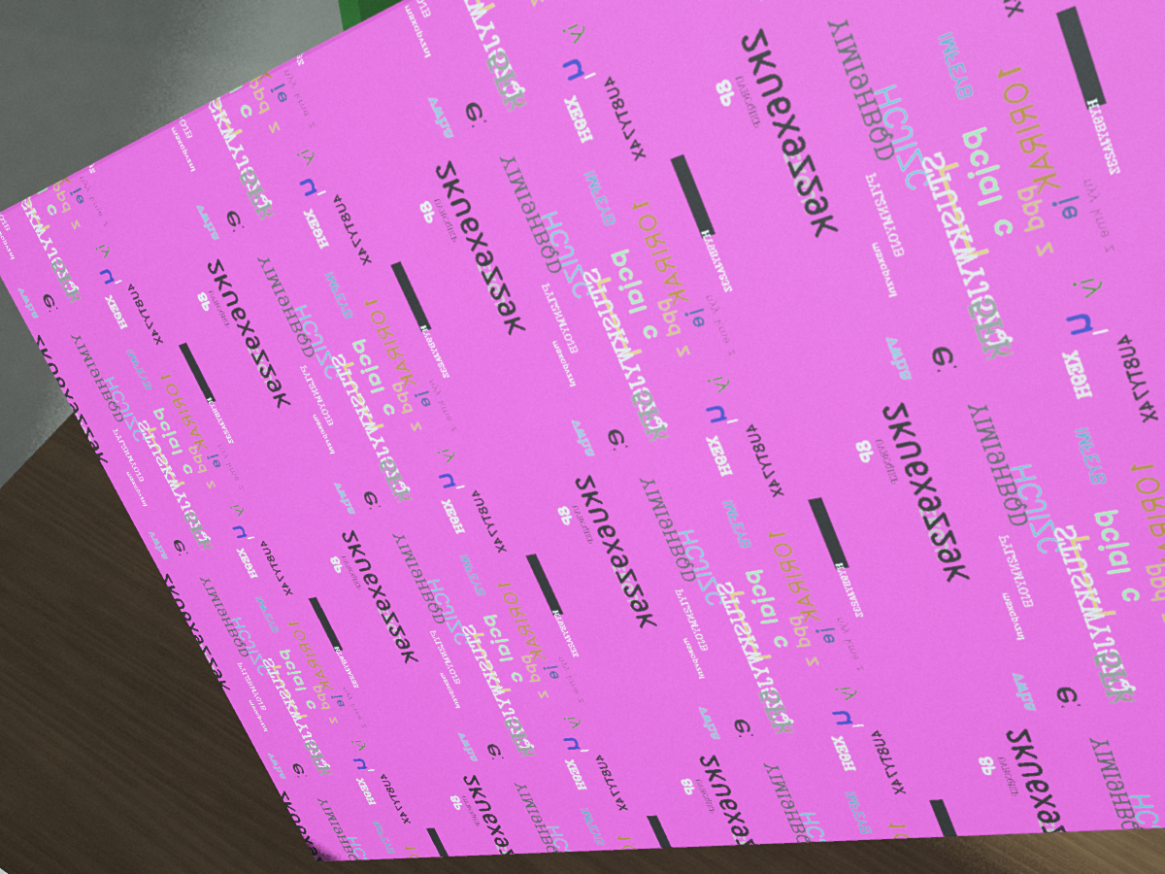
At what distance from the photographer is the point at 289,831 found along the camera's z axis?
51.2 cm

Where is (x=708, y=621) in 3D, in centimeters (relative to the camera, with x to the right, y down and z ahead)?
(2.5, 3.7, 27.5)

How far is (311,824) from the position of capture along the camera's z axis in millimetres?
366

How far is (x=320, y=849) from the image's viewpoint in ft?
1.208

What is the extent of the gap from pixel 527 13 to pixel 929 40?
2.74 inches

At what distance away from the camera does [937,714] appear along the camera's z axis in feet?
0.850

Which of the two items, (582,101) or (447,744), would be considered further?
(447,744)

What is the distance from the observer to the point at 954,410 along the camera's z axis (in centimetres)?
23.2

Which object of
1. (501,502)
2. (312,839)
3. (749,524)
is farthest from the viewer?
(312,839)

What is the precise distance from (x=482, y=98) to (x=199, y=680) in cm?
35.9

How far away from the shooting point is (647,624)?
283 mm

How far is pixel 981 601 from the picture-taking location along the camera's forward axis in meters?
0.245

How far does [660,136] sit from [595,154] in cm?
1.3

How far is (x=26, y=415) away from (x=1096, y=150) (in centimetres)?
136.5

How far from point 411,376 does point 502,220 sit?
0.142ft

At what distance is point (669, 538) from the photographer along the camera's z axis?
27.1 centimetres

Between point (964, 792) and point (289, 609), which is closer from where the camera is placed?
point (964, 792)

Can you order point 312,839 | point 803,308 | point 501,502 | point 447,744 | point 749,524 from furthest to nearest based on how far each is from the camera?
point 312,839 → point 447,744 → point 501,502 → point 749,524 → point 803,308

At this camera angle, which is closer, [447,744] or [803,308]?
[803,308]

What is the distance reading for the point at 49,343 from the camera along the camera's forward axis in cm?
33.2

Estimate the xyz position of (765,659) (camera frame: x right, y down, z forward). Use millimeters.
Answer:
(36, 44, 272)

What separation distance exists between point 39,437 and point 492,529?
4.013ft

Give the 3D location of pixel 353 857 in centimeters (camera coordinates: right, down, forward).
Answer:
(-6.0, 11.1, 36.3)
